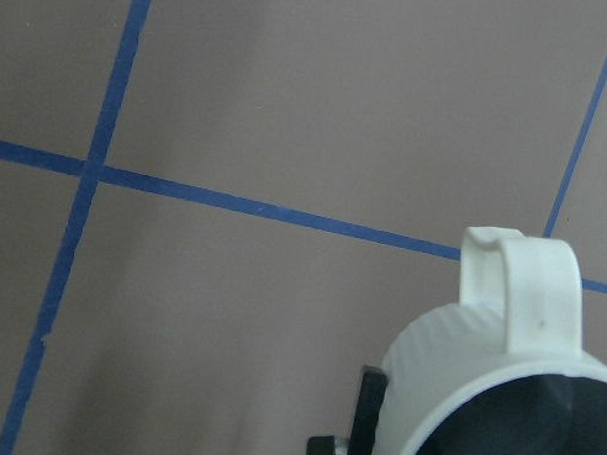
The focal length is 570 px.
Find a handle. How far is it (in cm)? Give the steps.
Location: (526, 276)
Opposite edges: (519, 351), (523, 236)
Span in pixels = sqrt((523 - 519)^2 + (351 - 236)^2) = 115 px
Real span ≈ 3.4 cm
Distance from the camera = focal length * real span / span in pixels = 570 * 3.4 / 115 = 16.9 cm
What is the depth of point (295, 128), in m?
0.385
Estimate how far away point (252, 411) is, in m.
0.413
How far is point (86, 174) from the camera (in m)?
0.328
